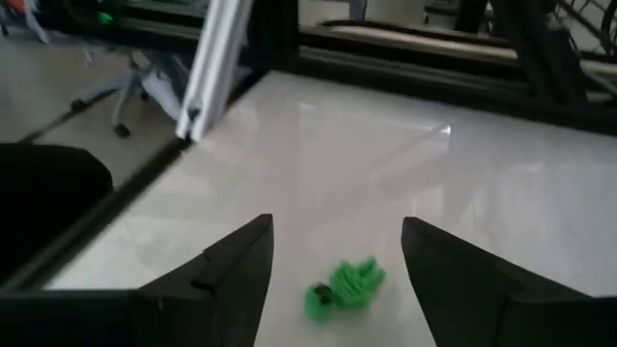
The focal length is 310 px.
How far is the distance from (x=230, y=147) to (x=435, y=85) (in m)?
0.163

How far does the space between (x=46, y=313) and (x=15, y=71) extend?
2.201 metres

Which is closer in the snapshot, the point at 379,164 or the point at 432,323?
the point at 432,323

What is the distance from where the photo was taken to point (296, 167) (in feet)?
0.623

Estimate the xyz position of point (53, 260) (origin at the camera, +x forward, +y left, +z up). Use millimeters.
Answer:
(141, 116, -40)

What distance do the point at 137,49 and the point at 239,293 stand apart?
0.330 m

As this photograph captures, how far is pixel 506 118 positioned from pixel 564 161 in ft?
0.168

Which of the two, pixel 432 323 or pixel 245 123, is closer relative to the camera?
pixel 432 323

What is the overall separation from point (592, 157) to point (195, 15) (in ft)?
1.143

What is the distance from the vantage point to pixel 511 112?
23.2 centimetres

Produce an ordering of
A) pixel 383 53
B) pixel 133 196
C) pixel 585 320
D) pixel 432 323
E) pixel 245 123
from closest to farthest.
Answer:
pixel 585 320
pixel 432 323
pixel 133 196
pixel 245 123
pixel 383 53

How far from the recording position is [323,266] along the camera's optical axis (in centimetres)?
14.1

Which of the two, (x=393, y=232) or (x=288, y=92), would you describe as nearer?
(x=393, y=232)

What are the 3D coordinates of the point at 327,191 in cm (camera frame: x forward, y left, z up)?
(17.5, -1.1, -1.0)

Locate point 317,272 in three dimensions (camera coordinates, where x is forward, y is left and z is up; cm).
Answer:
(13.9, -0.4, -4.4)

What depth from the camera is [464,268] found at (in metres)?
0.070

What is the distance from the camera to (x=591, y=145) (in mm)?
209

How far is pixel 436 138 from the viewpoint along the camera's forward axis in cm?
21.3

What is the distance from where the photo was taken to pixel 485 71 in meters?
0.253

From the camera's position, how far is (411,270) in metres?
0.097

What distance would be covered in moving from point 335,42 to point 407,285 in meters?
0.229

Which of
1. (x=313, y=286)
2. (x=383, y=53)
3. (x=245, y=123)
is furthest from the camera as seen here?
(x=383, y=53)

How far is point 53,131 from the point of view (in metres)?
1.242
